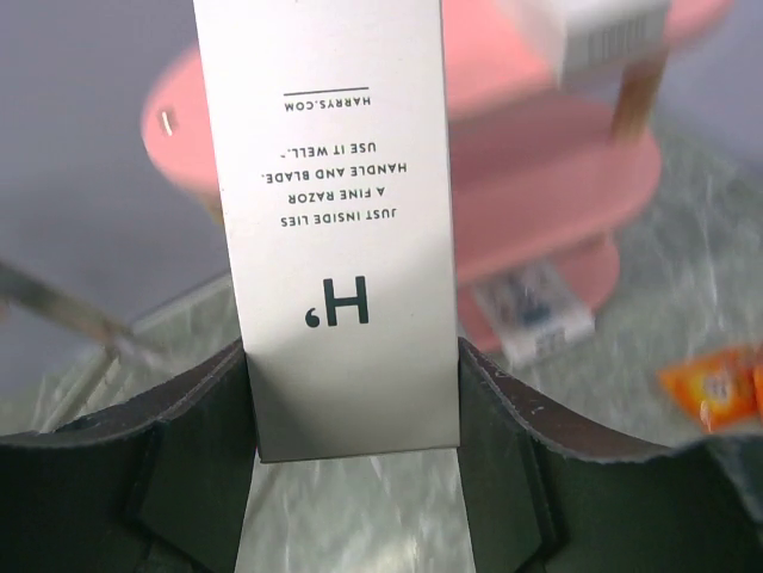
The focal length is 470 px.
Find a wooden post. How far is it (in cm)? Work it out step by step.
Location: (634, 106)
Endpoints: (619, 91), (655, 101)
Size in pixels = sqrt((655 - 619)**2 + (101 - 91)**2) = 37 px
Physical size ~ 3.3 cm
Distance = focal length * physical size / size in pixels = 470 * 3.3 / 37 = 41.9 cm
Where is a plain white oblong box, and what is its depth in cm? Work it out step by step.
Location: (327, 90)
Endpoints: (227, 231), (450, 215)
Size in pixels = sqrt((450 - 227)**2 + (231 - 215)**2) = 224 px
Physical size ~ 5.3 cm
Distance = focal length * physical size / size in pixels = 470 * 5.3 / 224 = 11.1 cm
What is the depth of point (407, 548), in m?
0.466
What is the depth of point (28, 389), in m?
0.658
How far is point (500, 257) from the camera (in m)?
0.395
